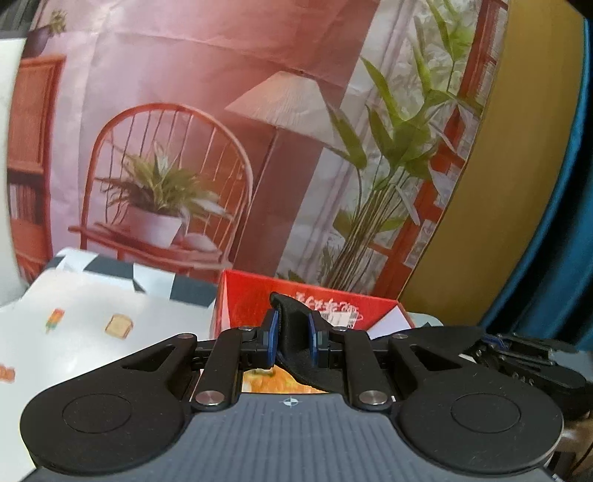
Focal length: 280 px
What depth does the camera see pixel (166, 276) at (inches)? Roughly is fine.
19
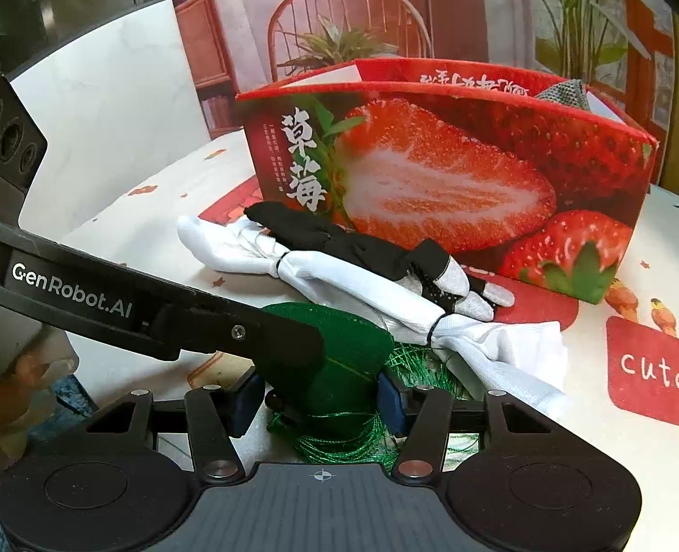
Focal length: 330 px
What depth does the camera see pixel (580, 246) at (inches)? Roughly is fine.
7
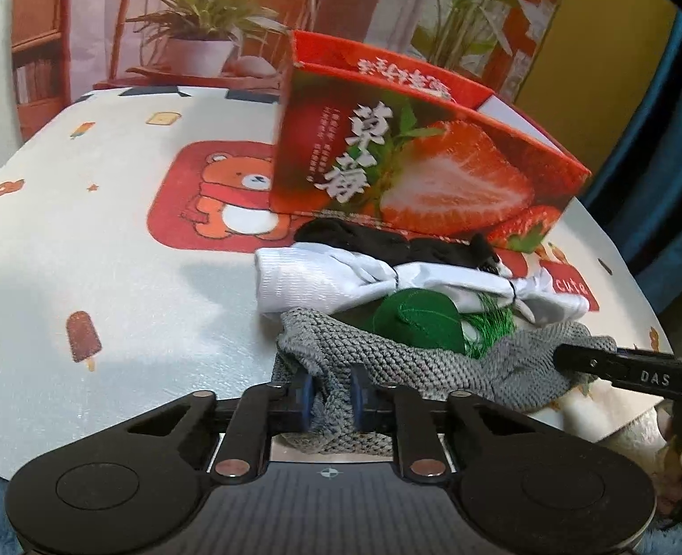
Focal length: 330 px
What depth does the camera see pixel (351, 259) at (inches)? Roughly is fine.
7
